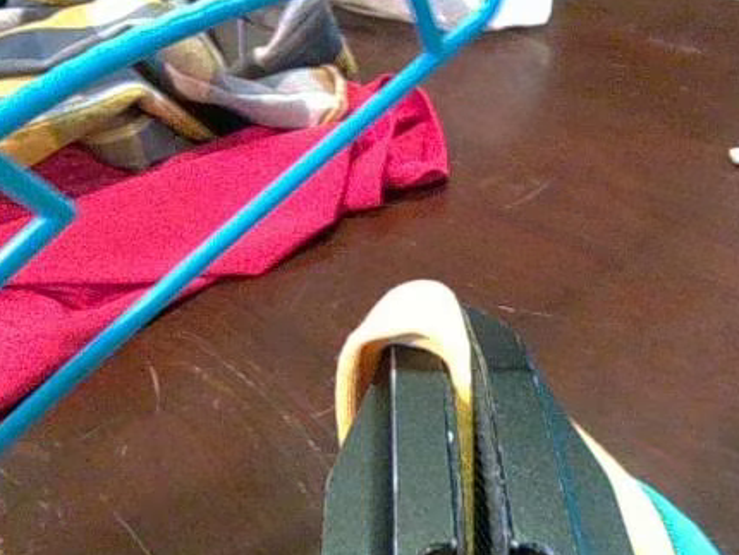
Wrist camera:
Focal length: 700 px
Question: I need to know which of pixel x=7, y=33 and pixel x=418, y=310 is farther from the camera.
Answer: That's pixel x=7, y=33.

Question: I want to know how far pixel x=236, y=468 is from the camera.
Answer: Close to 0.308 meters.

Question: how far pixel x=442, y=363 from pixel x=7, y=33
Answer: Just about 0.423 meters.

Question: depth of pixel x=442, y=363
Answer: I'd say 0.088 meters.

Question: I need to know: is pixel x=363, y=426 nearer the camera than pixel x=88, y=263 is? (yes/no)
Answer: yes

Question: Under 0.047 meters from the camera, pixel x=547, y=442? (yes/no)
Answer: no

